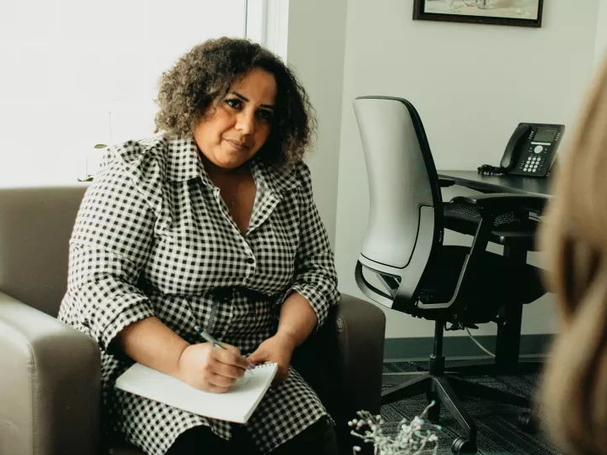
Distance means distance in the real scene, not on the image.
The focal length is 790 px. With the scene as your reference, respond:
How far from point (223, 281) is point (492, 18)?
2101 mm

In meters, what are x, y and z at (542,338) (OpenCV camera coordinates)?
(1.10, 0.51, 3.65)

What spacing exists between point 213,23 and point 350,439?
69.4 inches

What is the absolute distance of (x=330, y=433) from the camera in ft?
5.42

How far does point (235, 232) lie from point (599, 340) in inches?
57.2

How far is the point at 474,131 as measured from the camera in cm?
335

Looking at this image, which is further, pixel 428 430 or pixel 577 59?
pixel 577 59

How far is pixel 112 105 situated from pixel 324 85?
0.78 m

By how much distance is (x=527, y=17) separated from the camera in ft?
10.9

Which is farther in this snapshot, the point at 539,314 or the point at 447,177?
the point at 539,314

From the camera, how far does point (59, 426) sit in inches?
54.9

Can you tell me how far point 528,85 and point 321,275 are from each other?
1.93m

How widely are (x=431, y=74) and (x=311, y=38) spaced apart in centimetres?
60

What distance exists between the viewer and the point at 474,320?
242cm

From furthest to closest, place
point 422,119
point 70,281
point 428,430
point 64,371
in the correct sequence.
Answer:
point 422,119 > point 428,430 > point 70,281 > point 64,371

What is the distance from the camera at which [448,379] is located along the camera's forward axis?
2.70 meters

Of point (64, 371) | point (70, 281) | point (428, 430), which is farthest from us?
point (428, 430)

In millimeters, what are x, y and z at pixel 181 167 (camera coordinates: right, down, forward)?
(-265, -131, 1718)

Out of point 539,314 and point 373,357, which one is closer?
point 373,357

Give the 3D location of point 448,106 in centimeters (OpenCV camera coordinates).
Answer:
(60, -50, 330)

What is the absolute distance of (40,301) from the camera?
1833mm

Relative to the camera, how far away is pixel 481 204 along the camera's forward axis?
228 cm

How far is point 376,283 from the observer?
292 centimetres
